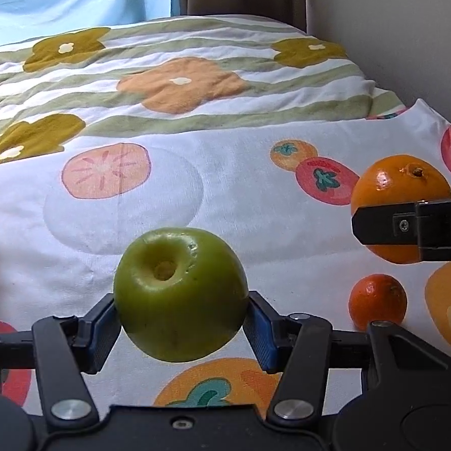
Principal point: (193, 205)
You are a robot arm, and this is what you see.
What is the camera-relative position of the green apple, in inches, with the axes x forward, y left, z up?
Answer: (4.7, 0.0, -1.0)
